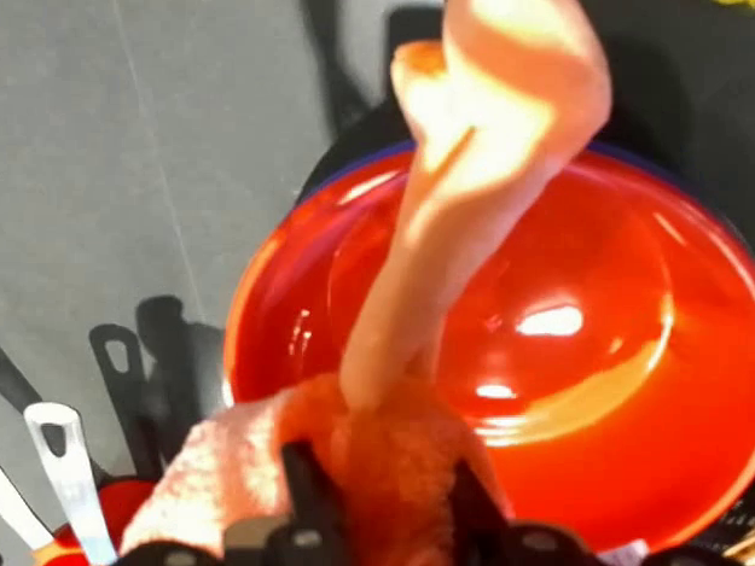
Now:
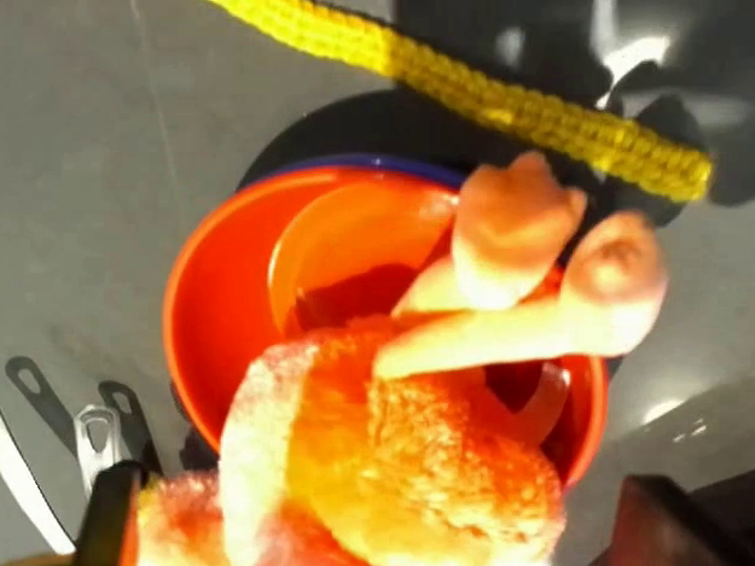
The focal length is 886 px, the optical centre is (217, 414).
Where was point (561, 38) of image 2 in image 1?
out of view
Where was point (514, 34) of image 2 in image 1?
out of view
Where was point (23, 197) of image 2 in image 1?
out of view
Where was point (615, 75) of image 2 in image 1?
out of view
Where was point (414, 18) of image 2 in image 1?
out of view
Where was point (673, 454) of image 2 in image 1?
out of view
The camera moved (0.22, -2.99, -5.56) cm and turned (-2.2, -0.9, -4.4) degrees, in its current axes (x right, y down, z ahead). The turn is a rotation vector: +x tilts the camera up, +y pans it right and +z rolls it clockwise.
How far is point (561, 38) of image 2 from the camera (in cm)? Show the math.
Same point in image 1: out of view, so can't triangulate
Estimated depth ≈ 25.2 cm
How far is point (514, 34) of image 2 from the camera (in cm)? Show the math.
Same point in image 1: out of view, so can't triangulate
Estimated depth ≈ 25.6 cm
